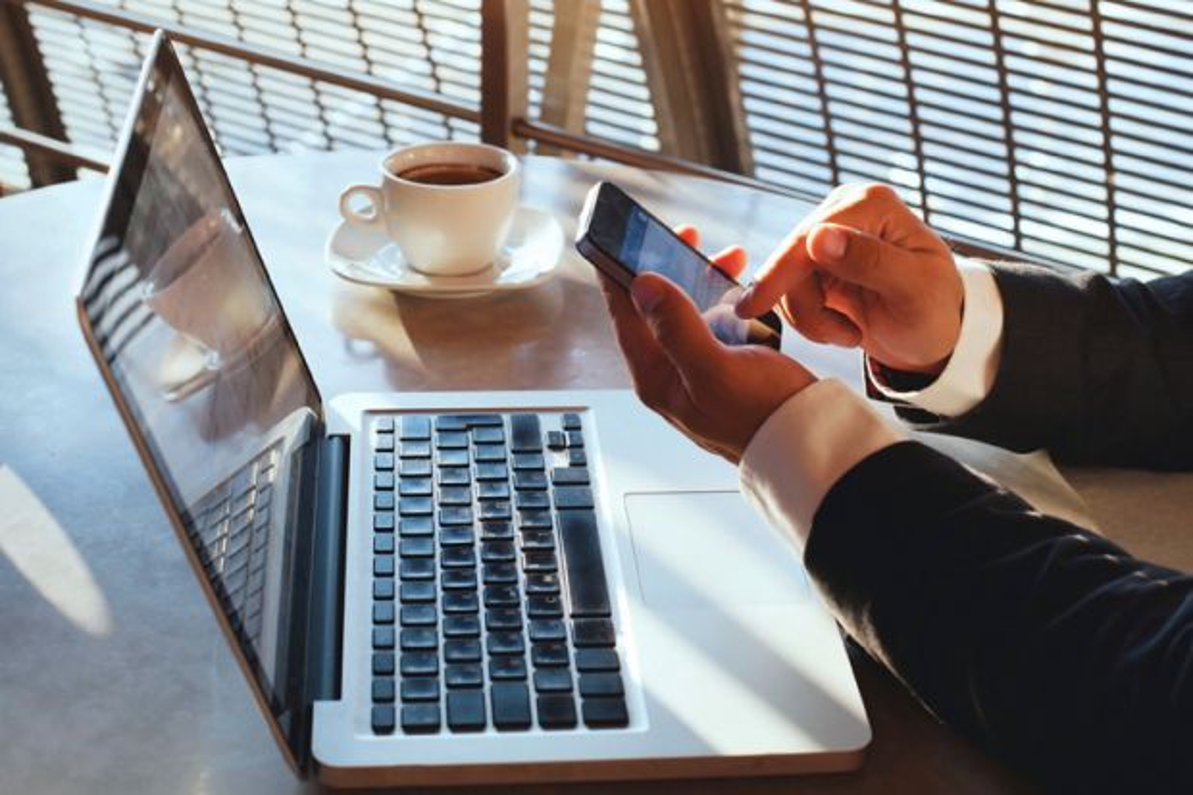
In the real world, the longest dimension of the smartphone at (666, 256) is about 5.1 inches.
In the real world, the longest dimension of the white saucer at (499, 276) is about 6.0 inches.
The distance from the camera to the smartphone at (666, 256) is 44.6 inches.
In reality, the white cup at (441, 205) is 3.3 inches wide.
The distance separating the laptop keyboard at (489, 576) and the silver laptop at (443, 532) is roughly 1.9 inches.
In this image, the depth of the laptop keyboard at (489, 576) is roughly 40.1 inches.
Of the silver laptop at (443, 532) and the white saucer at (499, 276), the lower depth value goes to the silver laptop.
